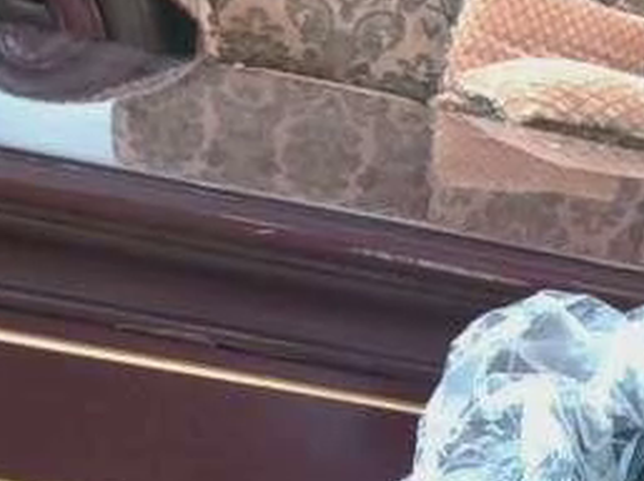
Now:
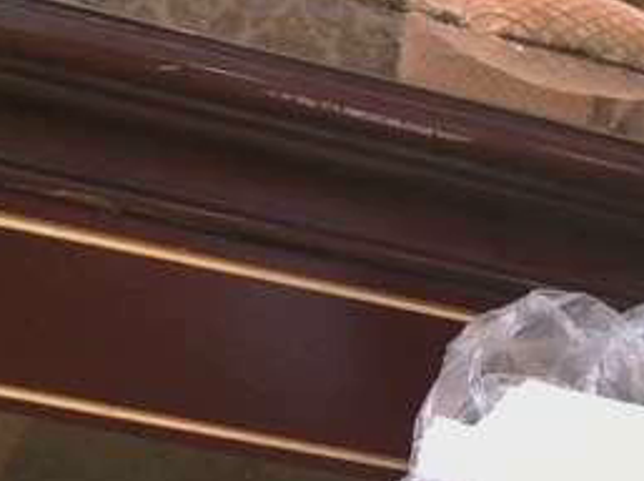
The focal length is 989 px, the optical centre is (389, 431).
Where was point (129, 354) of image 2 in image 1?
[221, 468]
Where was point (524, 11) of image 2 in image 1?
[555, 94]
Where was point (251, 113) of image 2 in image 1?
[335, 265]
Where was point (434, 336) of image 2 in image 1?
hidden
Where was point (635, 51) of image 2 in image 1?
out of view
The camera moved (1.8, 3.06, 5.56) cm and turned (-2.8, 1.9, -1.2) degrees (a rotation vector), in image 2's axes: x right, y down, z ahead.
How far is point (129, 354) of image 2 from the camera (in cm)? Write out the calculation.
Match in image 1: (221, 468)
Lens distortion: small
With the camera's turn undone = (221, 468) rotated by (2.8, -1.9, 1.2) degrees = (187, 416)
Parallax in y = 416 − 354 = 62 px
Pixels from centre = 416 − 431 = -15 px
Depth = (focal length × move down − pixels from centre × move ahead) / parallax = (989 × 3.06 − (-15) × 5.56) / 62 = (3026.34 − (-83.4)) / 62 = 3109.74 / 62 = 50.2 cm
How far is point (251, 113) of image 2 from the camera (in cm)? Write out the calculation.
Match in image 1: (335, 265)
Lens distortion: small
With the camera's turn undone = (335, 265) rotated by (2.8, -1.9, 1.2) degrees = (305, 213)
Parallax in y = 213 − 113 = 100 px
Pixels from centre = 213 − 431 = -218 px
Depth = (focal length × move down − pixels from centre × move ahead) / parallax = (989 × 3.06 − (-218) × 5.56) / 100 = (3026.34 − (-1212.08)) / 100 = 4238.42 / 100 = 42.4 cm
